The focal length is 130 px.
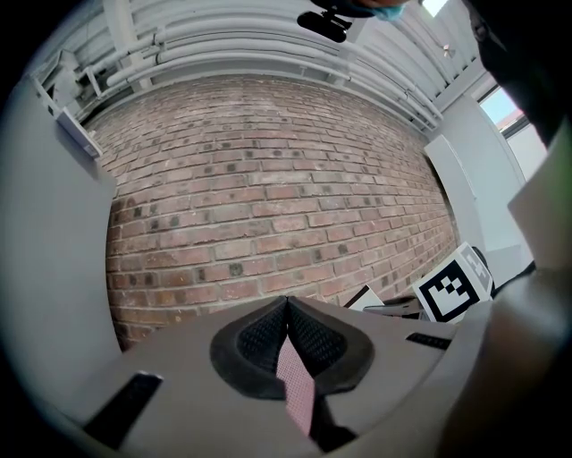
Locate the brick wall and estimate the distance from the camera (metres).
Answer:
[269,197], 0.448 metres

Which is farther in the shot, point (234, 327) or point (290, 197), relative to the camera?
point (290, 197)

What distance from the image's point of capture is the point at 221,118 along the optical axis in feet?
1.645

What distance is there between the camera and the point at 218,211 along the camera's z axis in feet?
1.316

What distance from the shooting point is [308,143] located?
0.557 meters

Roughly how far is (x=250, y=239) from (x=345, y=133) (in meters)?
0.784

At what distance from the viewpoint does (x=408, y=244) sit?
0.556 meters

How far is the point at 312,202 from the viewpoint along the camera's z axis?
478mm

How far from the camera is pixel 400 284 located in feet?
1.595

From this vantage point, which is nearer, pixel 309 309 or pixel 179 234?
pixel 309 309

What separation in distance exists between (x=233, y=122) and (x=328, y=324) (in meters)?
0.758

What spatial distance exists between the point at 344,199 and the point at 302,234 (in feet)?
0.810

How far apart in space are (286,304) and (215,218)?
38.0 centimetres

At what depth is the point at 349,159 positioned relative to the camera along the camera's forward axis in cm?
59.0

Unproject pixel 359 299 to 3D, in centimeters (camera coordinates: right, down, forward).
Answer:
(14.1, 13.4, 22.3)

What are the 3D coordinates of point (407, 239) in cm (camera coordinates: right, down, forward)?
(62.6, 5.2, 56.1)

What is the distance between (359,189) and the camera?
554 millimetres

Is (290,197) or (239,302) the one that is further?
(290,197)
